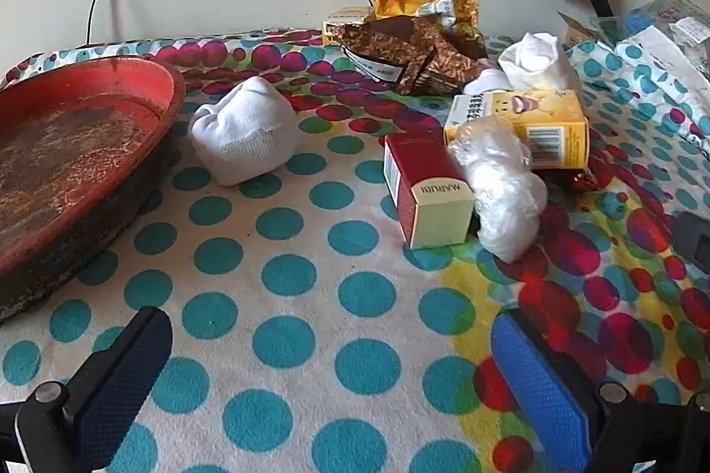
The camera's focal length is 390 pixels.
I'm about to grab the white sock located at (247, 135). How wide is it? (in inches) Format: JSON

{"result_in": 2.3}

depth of the worn red round tray located at (4, 203)
(in inches) Format: JSON

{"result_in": 8.2}

